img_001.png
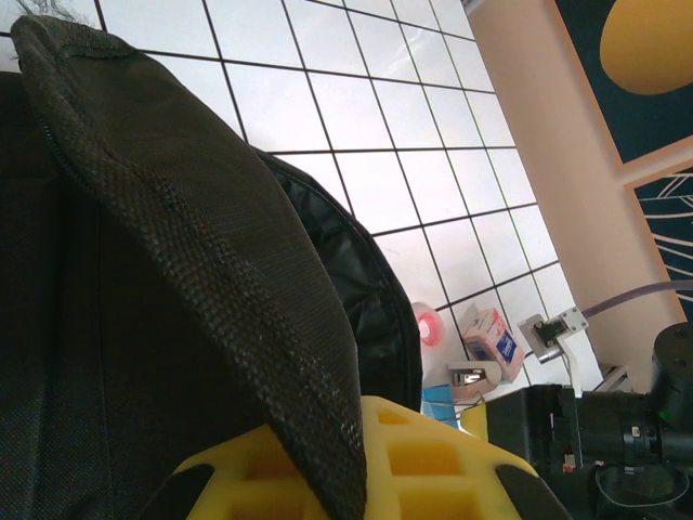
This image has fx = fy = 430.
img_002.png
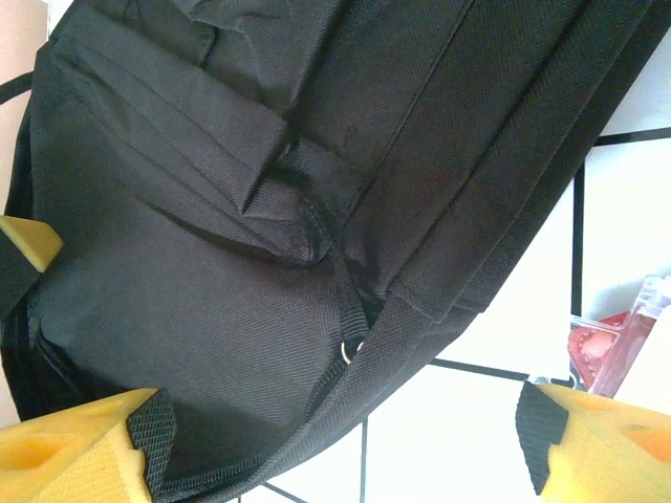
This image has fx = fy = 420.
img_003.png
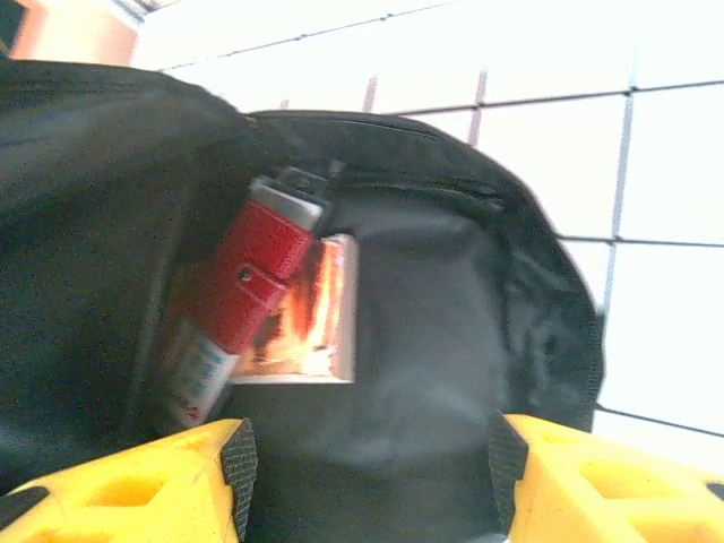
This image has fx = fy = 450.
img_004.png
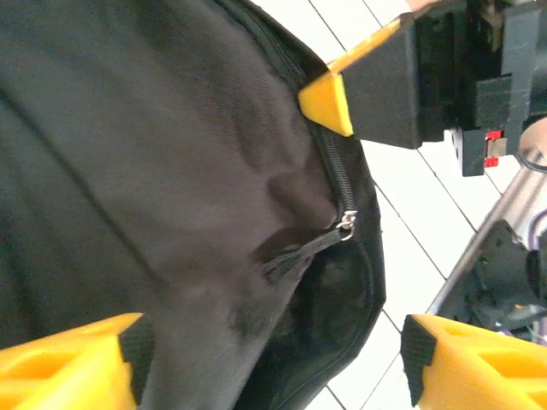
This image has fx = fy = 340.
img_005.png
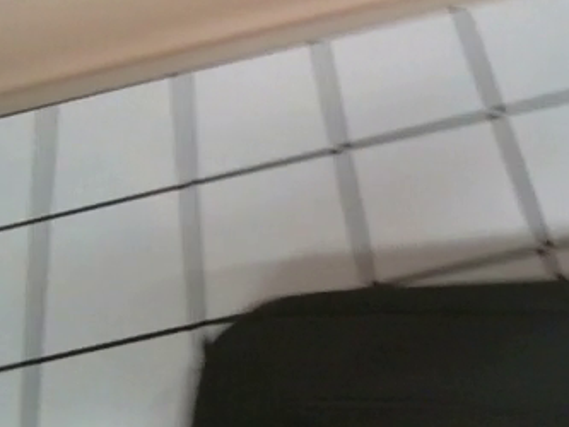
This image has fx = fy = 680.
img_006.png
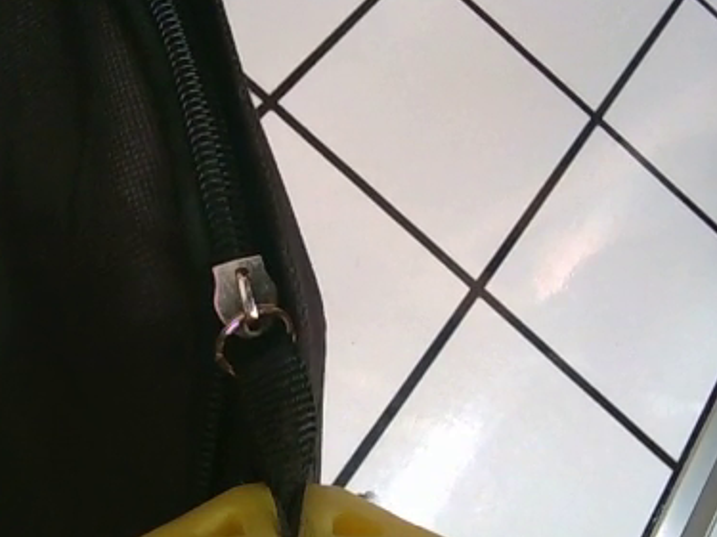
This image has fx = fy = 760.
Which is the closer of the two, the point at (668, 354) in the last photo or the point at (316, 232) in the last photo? point at (316, 232) in the last photo
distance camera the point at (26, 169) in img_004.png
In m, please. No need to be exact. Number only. 0.16
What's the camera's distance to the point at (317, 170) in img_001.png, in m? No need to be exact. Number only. 0.45
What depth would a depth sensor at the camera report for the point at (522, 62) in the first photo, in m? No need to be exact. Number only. 0.76
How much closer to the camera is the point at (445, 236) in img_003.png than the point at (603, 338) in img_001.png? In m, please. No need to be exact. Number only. 0.44
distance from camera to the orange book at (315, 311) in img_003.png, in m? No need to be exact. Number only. 0.29
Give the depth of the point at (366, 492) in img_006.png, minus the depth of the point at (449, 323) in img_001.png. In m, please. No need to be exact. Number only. -0.26
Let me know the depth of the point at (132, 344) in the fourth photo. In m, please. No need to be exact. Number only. 0.08
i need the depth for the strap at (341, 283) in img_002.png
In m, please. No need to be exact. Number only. 0.15
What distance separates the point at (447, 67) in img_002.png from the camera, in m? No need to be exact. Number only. 0.14
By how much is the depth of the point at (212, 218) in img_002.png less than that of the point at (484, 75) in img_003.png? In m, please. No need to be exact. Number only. 0.14
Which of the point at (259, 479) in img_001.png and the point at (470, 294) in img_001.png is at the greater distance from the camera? point at (470, 294) in img_001.png
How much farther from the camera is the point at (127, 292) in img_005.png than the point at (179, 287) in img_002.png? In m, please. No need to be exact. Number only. 0.20
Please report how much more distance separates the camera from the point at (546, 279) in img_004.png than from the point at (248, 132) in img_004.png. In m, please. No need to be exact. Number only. 0.14
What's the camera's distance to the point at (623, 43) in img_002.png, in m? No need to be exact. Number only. 0.12
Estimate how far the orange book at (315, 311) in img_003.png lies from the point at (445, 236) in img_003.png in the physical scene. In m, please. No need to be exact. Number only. 0.10
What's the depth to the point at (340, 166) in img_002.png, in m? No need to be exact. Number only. 0.16
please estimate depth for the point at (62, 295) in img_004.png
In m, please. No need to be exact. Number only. 0.16
